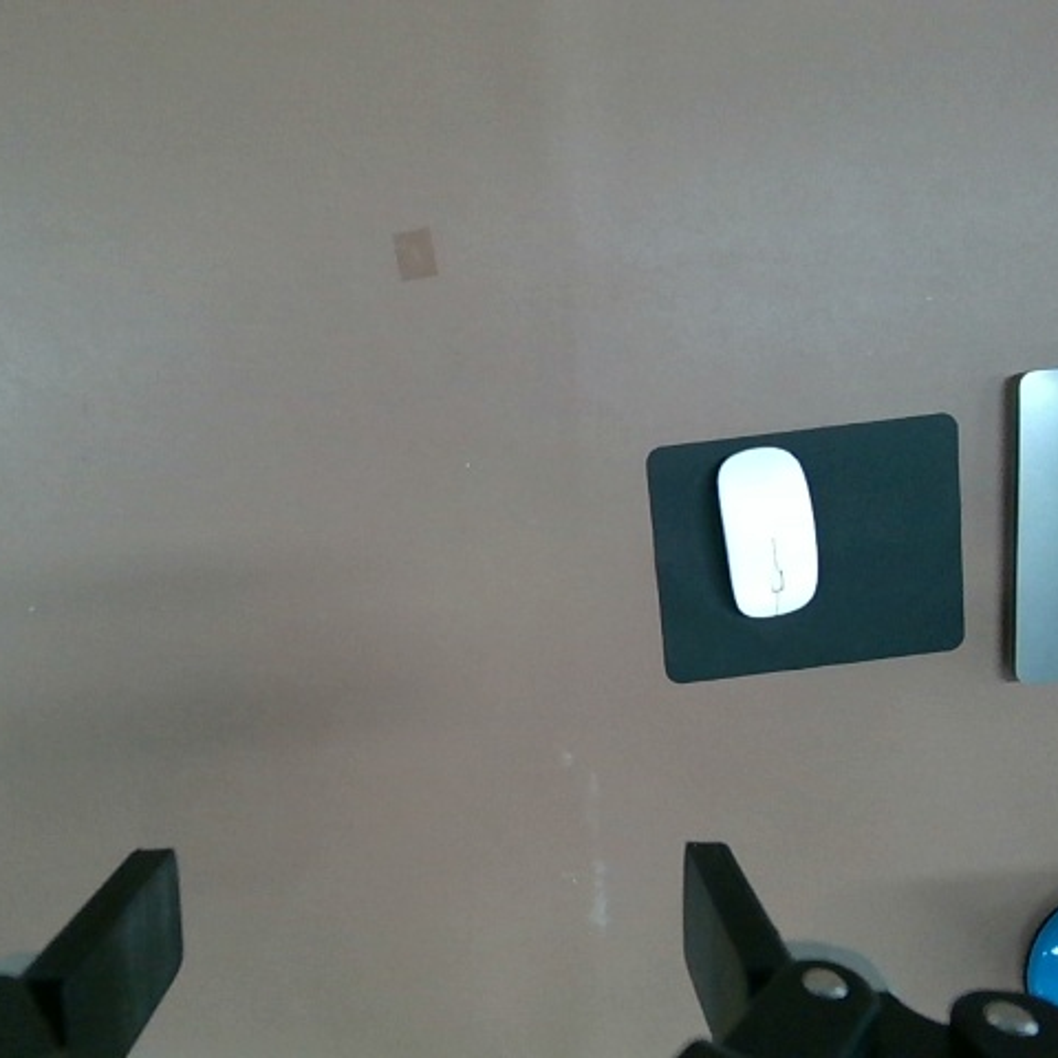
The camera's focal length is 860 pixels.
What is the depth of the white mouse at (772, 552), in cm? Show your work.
Actual size ~ 11.0 cm
Edge pixels: (757, 447), (781, 613)
Size in the image = sqrt((781 - 757)**2 + (613 - 447)**2) = 168 px
Depth = focal length * actual size / size in the image = 860 * 11.0 / 168 = 56.3 cm
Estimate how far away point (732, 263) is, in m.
0.539
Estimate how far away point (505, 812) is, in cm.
60.1
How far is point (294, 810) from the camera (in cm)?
59.8
